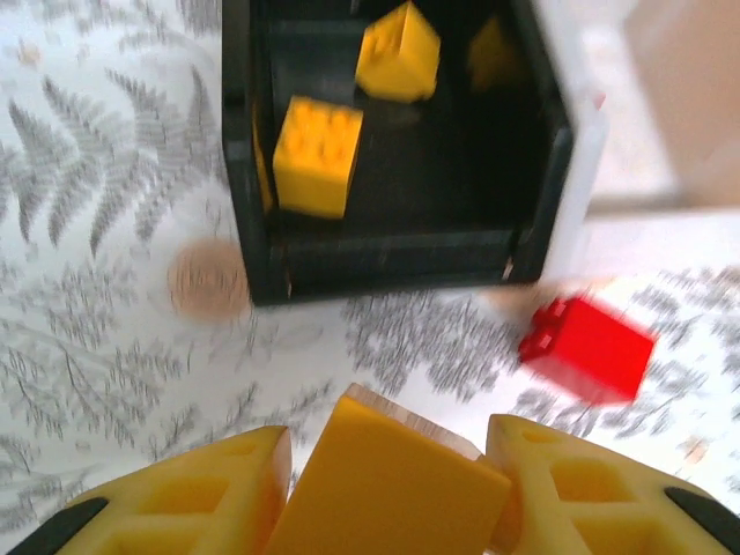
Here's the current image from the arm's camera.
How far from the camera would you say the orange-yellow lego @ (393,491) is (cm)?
6.2 centimeters
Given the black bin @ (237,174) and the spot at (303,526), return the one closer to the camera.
the spot at (303,526)
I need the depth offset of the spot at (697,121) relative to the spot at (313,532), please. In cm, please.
17.3 centimeters
